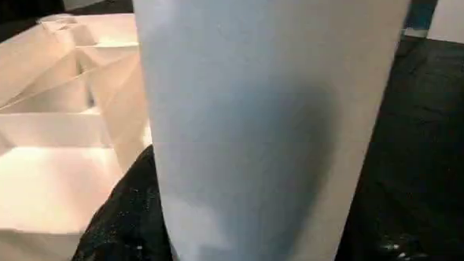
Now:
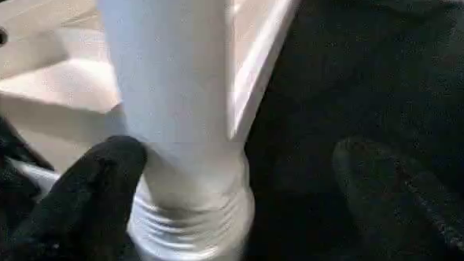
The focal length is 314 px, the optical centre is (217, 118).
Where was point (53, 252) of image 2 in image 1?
on the gripper
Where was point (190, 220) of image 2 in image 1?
out of view
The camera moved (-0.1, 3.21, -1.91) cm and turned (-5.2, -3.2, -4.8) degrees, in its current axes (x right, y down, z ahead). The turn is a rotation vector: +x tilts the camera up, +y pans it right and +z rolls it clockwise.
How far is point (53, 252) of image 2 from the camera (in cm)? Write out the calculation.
Match in image 1: it moves with the camera, so can't triangulate
Estimated depth ≈ 5.7 cm
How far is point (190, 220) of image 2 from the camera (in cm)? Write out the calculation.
Match in image 1: out of view, so can't triangulate
Estimated depth ≈ 13.0 cm
